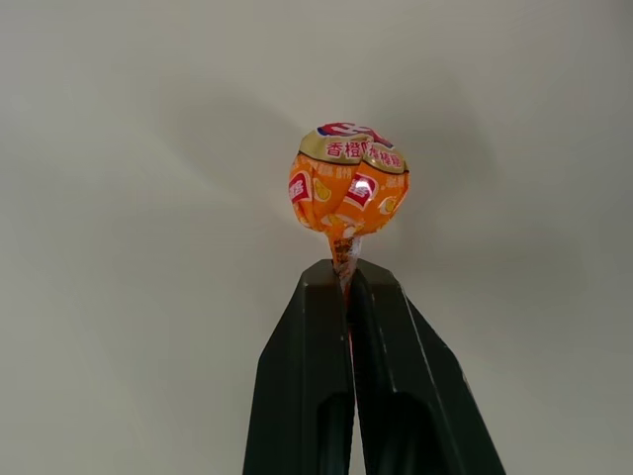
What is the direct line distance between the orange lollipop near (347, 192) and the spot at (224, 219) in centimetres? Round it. Somewhere around 5 cm.
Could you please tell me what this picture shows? The picture shows a wrapped orange lollipop held by its stick between the dark jaws of a gripper, above a plain pale surface.
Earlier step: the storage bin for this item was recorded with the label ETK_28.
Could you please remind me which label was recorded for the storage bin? The label recorded for the storage bin was ETK_28.
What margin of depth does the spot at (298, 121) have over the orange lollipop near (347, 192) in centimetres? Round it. That's about 3 cm.
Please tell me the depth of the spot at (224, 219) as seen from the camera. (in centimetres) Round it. Depth: 12 cm.
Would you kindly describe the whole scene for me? A dark two-jawed gripper reaches in from the bottom of the view and holds a lollipop in a shiny orange wrapper with Chinese characters on it. The background is a plain, pale grey surface with soft shadows, and nothing else is in view.
